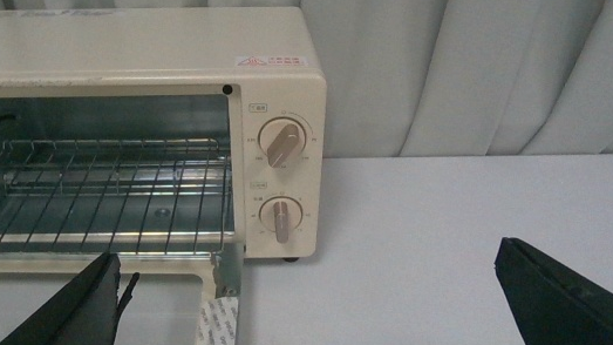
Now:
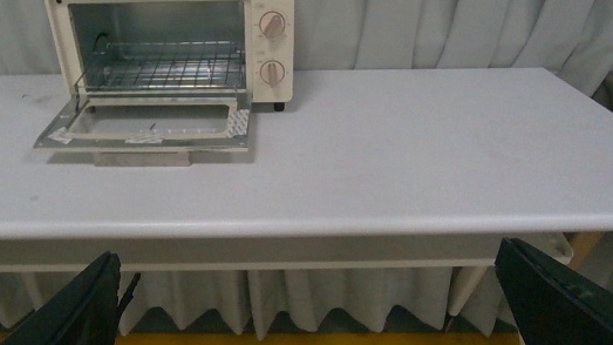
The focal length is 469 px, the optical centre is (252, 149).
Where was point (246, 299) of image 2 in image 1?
hidden
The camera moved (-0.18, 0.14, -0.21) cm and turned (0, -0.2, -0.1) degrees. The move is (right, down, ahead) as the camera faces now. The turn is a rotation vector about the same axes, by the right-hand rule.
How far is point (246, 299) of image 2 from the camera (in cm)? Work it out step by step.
In image 1: hidden, so can't triangulate
Estimated depth ≈ 114.2 cm
